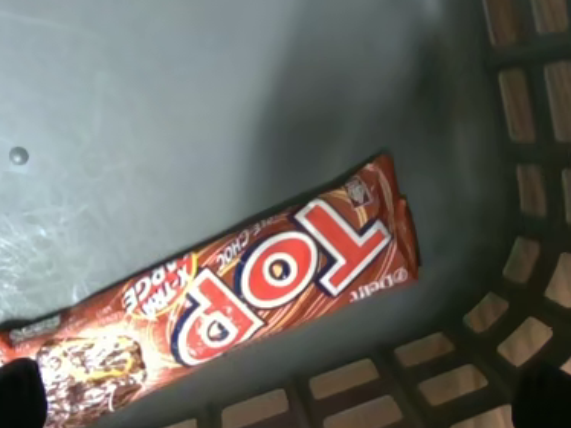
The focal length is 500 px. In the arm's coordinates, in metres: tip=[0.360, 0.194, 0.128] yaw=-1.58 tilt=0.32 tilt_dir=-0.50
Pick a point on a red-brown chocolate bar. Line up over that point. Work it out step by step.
Red-brown chocolate bar: pixel (243, 297)
Going straight down, the gripper lands at: (232, 257)
Offset right in the picture ≈ 0.004 m
Offset up in the picture ≈ -0.015 m
Picture right, in the arm's axes = (cos(yaw), sin(yaw)) = (cos(-1.58), sin(-1.58)) = (-0.009, -1.000)
Picture up, in the arm's axes = (-sin(yaw), cos(yaw)) = (1.000, -0.009)
Move = offset right × picture right + offset up × picture up = 0.004 × (-0.009, -1.000) + (-0.015) × (1.000, -0.009) = (-0.015, -0.004) m
Goal = tip + move = (0.360, 0.194) + (-0.015, -0.004) = (0.345, 0.190) m
Distance to move = √((-0.015)² + (-0.004)²) = 0.016 m
Lined up to begin with (within 0.02 m)? 0.016 < 0.02, so yes
